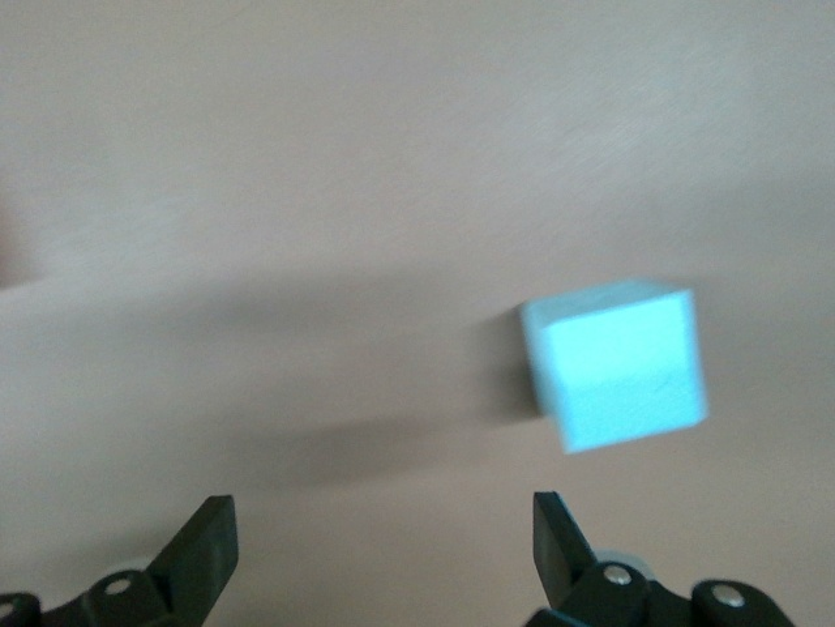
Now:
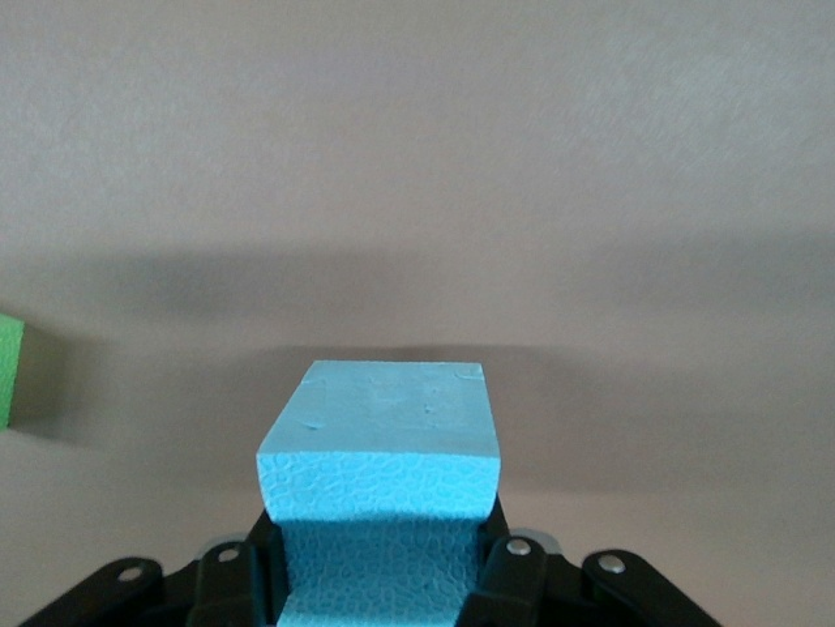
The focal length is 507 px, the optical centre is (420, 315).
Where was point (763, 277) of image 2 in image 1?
[395, 455]
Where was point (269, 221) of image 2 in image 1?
[27, 466]
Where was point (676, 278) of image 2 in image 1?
[331, 465]
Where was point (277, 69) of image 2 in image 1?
[8, 364]
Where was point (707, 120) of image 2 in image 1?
[319, 356]
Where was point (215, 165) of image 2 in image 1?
out of view
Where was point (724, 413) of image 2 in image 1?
[399, 554]
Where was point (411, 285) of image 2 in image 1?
[142, 496]
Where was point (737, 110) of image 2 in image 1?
[338, 346]
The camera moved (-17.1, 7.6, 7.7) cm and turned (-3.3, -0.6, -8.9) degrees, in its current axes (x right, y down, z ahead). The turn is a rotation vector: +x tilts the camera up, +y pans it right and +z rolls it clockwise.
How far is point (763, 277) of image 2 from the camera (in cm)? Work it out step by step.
Match in image 1: (395, 455)
Lens distortion: small
Without the rotation = (395, 455) rotated by (3.3, 0.6, 8.9) degrees = (382, 419)
Disparity in x = 382 - 763 = -381 px
Pixels from centre = 382 - 420 = -38 px
Depth = (focal length · move right - pixels from centre · move ahead) / disparity = (507 · (-17.1) - (-38) · 7.7) / (-381) = (-8669.7 - (-292.6)) / (-381) = -8377.1 / (-381) = 22.0 cm
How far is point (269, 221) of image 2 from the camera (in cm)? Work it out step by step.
Match in image 1: (27, 466)
Lens distortion: small
Without the rotation = (27, 466) rotated by (3.3, 0.6, 8.9) degrees = (24, 373)
Disparity in x = 24 - 269 = -245 px
Pixels from centre = 24 - 420 = -396 px
Depth = (focal length · move right - pixels from centre · move ahead) / disparity = (507 · (-17.1) - (-396) · 7.7) / (-245) = (-8669.7 - (-3049.2)) / (-245) = -5620.5 / (-245) = 22.9 cm
